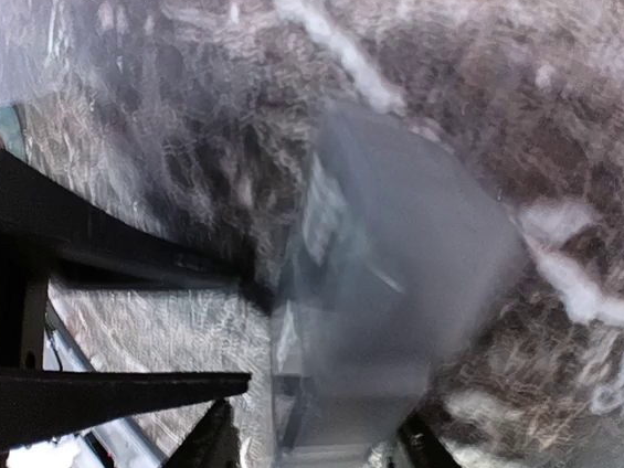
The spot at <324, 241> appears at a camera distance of 82 mm.
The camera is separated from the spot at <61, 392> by 62 mm.
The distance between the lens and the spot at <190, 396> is 89 mm.
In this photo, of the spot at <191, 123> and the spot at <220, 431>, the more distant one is the spot at <191, 123>.
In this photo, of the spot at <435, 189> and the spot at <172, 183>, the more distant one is the spot at <172, 183>.
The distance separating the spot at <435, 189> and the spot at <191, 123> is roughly 73 mm.
